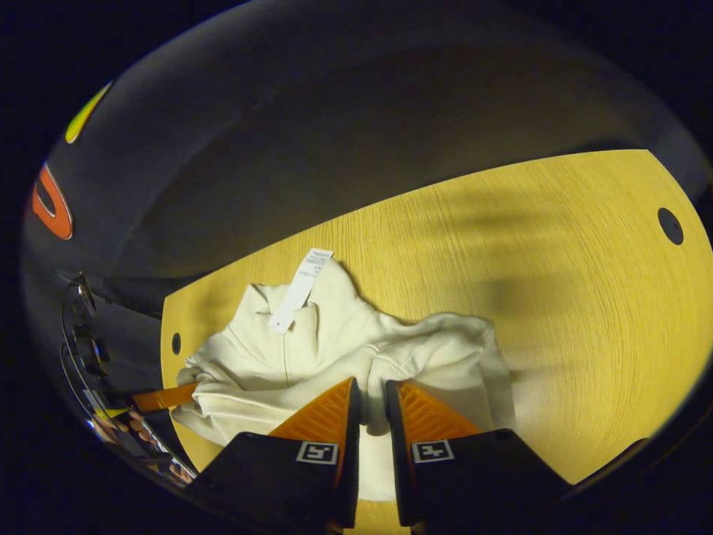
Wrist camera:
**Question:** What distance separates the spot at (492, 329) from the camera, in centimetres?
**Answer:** About 16.9 cm from the camera.

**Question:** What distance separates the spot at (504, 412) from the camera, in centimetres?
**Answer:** About 12.7 cm from the camera.

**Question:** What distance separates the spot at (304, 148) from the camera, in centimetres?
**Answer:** About 18.2 cm from the camera.

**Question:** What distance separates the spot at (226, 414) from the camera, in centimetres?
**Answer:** About 17.9 cm from the camera.

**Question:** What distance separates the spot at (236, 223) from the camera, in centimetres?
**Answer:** About 27.1 cm from the camera.

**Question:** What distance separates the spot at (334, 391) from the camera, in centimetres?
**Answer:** About 11.5 cm from the camera.

